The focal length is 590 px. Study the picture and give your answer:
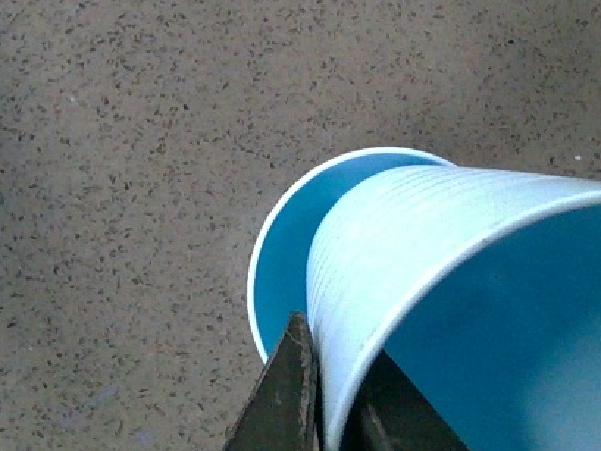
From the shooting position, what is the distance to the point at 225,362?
0.746 feet

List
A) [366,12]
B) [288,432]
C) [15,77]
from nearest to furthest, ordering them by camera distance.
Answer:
[288,432], [15,77], [366,12]

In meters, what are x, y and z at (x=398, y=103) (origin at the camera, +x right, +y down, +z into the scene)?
(0.041, -0.051, 0.243)

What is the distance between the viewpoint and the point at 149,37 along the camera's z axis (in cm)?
22.4

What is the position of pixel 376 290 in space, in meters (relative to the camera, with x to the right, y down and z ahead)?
(0.011, 0.009, 0.083)

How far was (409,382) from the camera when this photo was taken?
81mm

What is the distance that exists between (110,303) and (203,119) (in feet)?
0.259

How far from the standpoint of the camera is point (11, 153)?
21.4 centimetres

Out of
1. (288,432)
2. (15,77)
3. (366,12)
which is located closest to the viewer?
(288,432)

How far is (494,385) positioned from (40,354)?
159mm

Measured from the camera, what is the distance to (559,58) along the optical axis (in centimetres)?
25.7

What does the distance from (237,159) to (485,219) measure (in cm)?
16.4

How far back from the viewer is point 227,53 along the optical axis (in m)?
0.230

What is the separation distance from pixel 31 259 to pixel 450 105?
0.179m

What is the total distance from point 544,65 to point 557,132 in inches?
1.19

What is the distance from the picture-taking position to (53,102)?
0.217 meters

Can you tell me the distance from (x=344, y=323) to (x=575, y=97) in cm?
21.8

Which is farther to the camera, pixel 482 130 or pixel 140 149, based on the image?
pixel 482 130

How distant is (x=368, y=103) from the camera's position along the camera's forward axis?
241mm

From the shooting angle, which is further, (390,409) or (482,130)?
(482,130)

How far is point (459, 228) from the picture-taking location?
0.259 ft

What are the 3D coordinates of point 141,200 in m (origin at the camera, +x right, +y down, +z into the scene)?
(-0.061, -0.010, 0.223)
